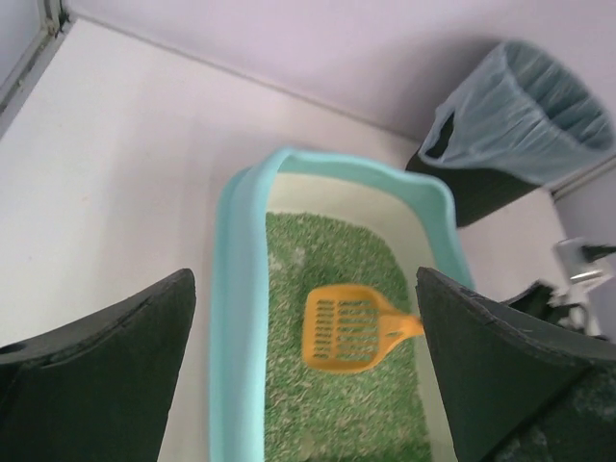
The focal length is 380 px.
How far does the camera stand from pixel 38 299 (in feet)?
1.329

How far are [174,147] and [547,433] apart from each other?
0.585m

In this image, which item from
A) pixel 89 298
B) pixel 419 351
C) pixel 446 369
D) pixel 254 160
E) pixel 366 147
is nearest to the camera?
pixel 446 369

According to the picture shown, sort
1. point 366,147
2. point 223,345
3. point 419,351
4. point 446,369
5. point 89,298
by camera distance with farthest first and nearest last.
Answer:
point 366,147 > point 419,351 > point 89,298 > point 223,345 > point 446,369

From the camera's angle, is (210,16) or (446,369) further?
(210,16)

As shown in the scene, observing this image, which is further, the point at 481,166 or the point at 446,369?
the point at 481,166

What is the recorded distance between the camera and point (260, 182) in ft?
1.287

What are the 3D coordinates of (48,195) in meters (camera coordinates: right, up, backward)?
(-0.327, 0.045, -0.461)

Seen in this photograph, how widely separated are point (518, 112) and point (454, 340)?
1.682 ft

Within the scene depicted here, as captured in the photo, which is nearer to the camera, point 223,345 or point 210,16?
point 223,345

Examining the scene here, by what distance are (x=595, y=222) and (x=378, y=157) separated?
23.99 inches

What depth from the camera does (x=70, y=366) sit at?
72mm

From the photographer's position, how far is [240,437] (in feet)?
1.038

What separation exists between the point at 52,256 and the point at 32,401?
0.447 meters

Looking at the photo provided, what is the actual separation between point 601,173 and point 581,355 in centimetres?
111.9

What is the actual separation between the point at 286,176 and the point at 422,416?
1.243ft

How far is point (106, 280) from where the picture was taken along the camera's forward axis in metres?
0.442

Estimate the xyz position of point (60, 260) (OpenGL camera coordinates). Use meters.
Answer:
(-0.292, -0.033, -0.432)

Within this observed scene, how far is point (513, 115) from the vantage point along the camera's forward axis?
0.521m

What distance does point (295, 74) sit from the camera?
0.726 meters

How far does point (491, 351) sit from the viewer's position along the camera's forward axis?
0.090 m

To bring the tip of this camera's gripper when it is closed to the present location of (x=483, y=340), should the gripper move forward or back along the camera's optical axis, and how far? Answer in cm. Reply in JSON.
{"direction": "back", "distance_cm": 5.6}

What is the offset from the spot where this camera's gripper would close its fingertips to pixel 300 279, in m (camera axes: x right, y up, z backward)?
(-0.013, -0.051, -0.393)

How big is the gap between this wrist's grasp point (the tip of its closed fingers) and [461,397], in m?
0.069

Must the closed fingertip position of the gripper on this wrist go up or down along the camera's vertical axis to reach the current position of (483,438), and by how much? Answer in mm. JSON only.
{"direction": "down", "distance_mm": 34}

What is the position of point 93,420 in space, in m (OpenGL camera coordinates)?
(-0.047, -0.040, -0.080)

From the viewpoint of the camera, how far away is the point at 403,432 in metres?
0.491
